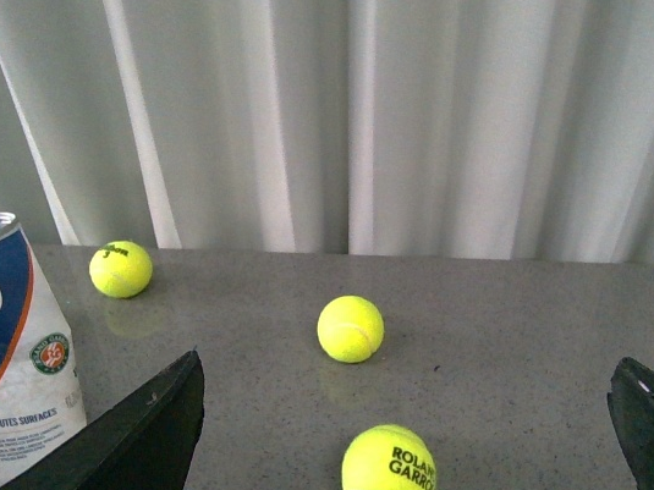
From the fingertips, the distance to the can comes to 33 centimeters.
